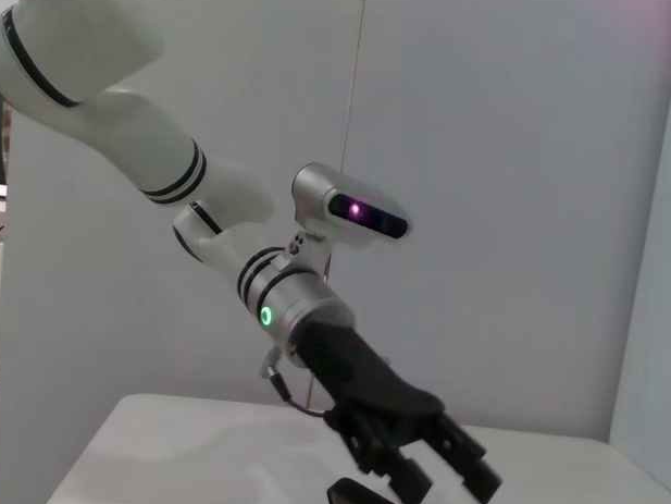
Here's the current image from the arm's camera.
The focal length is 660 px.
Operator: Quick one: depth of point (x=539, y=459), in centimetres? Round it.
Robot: 70
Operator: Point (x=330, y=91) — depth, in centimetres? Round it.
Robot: 74
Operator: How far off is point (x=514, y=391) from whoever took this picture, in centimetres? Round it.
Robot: 79
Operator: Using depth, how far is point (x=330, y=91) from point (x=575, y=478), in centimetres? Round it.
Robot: 48
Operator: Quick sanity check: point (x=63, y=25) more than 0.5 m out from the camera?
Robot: No.
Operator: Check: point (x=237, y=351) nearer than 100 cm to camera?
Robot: Yes.
